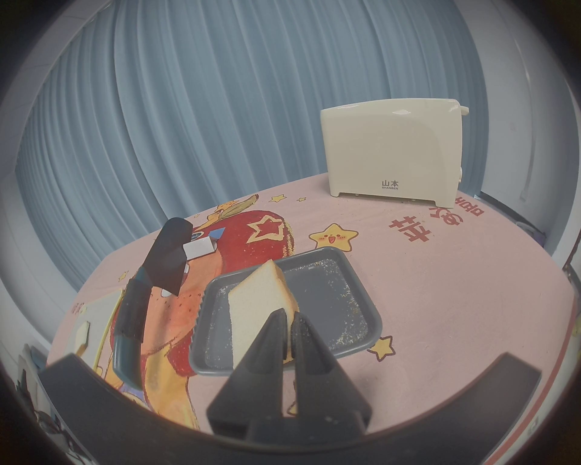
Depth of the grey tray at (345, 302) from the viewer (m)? 0.124 m.
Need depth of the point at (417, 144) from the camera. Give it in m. 0.161 m.
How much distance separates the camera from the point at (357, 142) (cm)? 21.1 cm.
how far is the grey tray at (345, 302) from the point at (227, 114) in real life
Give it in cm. 95.9 cm.
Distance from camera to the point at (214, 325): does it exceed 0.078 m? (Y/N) Y.
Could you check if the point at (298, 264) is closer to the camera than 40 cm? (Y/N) Y.
